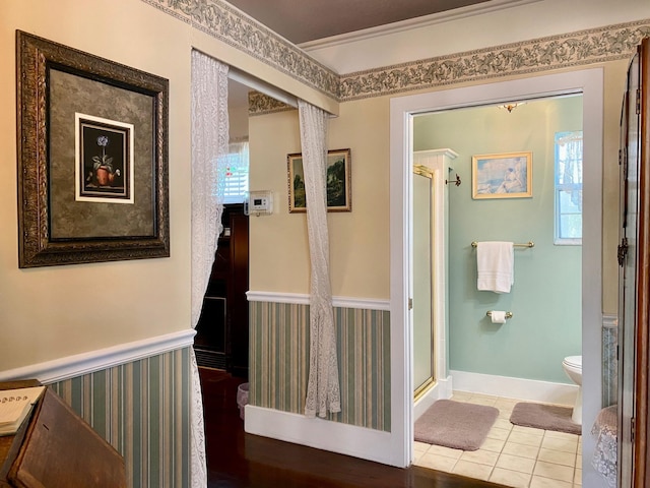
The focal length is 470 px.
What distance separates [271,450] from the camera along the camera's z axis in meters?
2.99

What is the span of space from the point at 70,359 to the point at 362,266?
5.96 ft

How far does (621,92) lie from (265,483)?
2716 mm

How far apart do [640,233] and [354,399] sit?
85.2 inches

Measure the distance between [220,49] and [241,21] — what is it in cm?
20

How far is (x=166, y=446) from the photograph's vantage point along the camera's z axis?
1.77 meters

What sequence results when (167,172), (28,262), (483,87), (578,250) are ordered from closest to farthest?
(28,262) < (167,172) < (483,87) < (578,250)

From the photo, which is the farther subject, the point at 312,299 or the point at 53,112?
the point at 312,299

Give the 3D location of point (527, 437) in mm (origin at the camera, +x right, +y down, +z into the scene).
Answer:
(1380, 1318, 3211)

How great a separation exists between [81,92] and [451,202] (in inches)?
130

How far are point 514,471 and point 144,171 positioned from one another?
8.48ft

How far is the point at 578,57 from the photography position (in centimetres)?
238

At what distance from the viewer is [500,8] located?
2521mm

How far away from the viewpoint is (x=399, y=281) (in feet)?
9.18

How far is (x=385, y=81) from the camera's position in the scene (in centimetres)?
287

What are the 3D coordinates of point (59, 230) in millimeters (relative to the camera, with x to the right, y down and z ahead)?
(-796, -41, 1413)

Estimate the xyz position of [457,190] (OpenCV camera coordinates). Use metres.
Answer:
(1.17, -0.47, 4.16)

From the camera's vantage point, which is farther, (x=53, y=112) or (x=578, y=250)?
(x=578, y=250)

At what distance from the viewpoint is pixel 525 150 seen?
3.89 meters

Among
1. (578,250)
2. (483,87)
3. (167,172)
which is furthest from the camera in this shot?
(578,250)

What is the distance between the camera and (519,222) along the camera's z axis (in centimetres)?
393

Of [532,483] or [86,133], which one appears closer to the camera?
[86,133]

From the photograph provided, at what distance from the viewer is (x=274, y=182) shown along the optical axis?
10.5 ft
